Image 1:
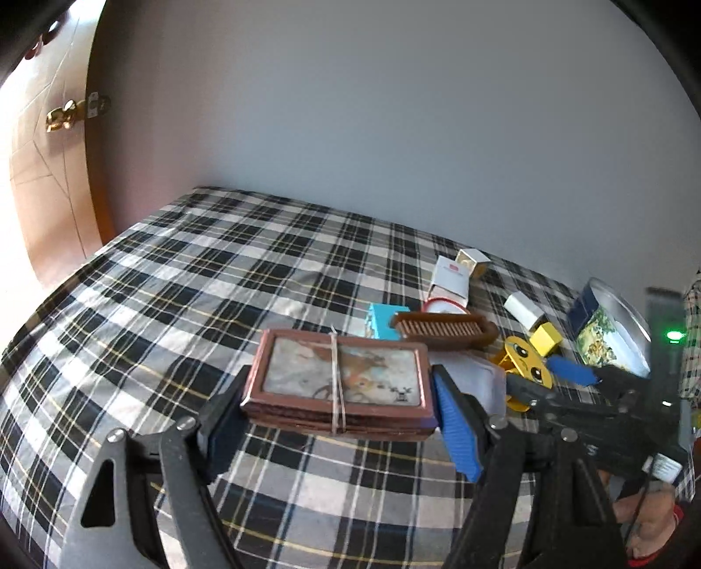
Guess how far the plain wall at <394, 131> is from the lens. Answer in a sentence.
The plain wall at <394, 131> has a depth from the camera of 0.332 meters.
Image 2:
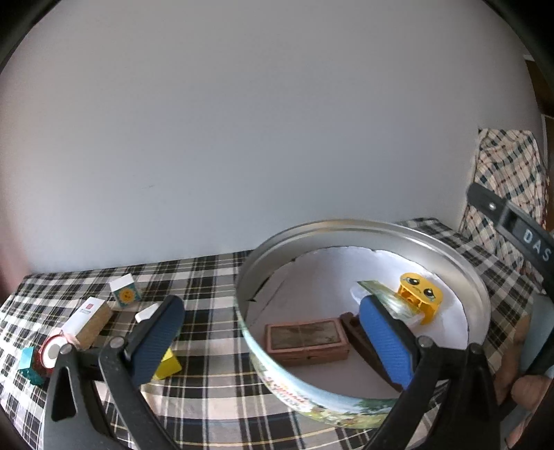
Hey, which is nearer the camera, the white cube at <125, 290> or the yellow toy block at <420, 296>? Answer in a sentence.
Depth-wise, of the white cube at <125, 290> and the yellow toy block at <420, 296>, the nearer is the yellow toy block.
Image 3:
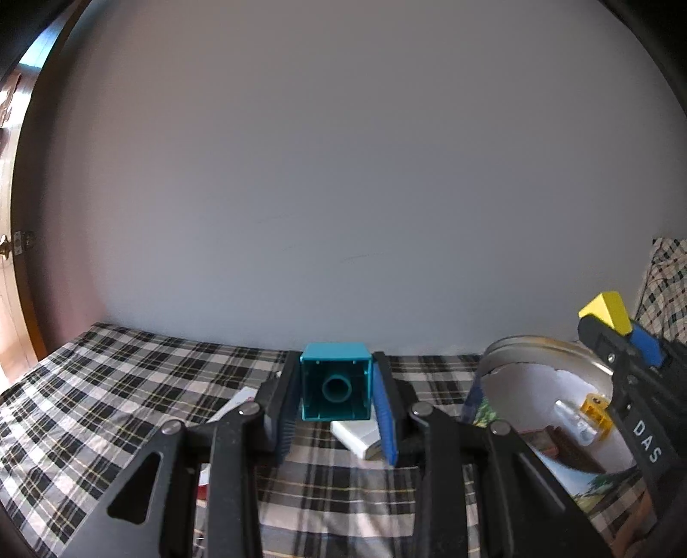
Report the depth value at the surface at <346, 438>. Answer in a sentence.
The range from the camera to the surface at <346, 438> is 0.211 meters.
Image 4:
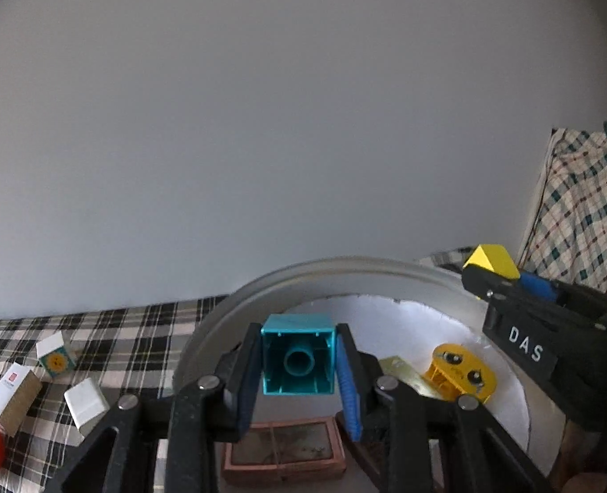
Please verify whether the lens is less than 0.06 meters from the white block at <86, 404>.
no
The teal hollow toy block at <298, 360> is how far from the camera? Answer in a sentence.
In this image, the depth of the teal hollow toy block at <298, 360> is roughly 0.115 meters.
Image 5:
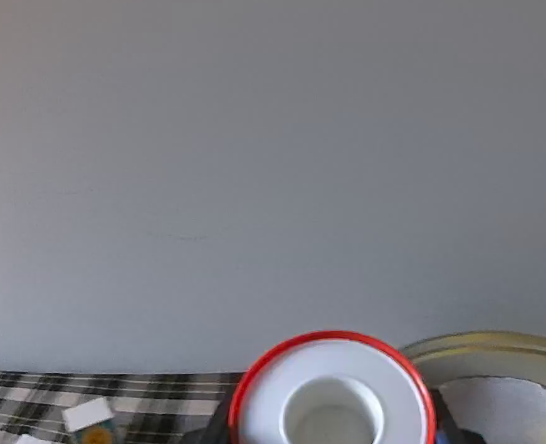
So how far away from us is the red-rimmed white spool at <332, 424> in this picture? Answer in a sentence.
The range from the camera to the red-rimmed white spool at <332, 424> is 0.094 meters.
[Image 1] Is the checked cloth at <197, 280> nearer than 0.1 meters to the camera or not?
no
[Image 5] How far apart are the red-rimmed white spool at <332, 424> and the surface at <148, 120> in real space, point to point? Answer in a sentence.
A string stretched from the red-rimmed white spool at <332, 424> to the surface at <148, 120> would measure 0.282 meters.
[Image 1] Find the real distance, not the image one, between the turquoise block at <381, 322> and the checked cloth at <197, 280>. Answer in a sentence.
The estimated distance from the checked cloth at <197, 280> to the turquoise block at <381, 322> is 0.174 meters.
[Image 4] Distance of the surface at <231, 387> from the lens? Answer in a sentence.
The range from the camera to the surface at <231, 387> is 0.073 meters.
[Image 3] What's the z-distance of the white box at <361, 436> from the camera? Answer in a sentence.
The range from the camera to the white box at <361, 436> is 0.205 meters.
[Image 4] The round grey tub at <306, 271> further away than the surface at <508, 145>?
no
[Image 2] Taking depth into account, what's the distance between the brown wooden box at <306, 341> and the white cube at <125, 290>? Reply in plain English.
Straight-line distance, the brown wooden box at <306, 341> to the white cube at <125, 290>: 0.238 meters.
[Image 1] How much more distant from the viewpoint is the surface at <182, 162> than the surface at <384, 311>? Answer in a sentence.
The depth of the surface at <182, 162> exceeds that of the surface at <384, 311> by 0.209 meters.
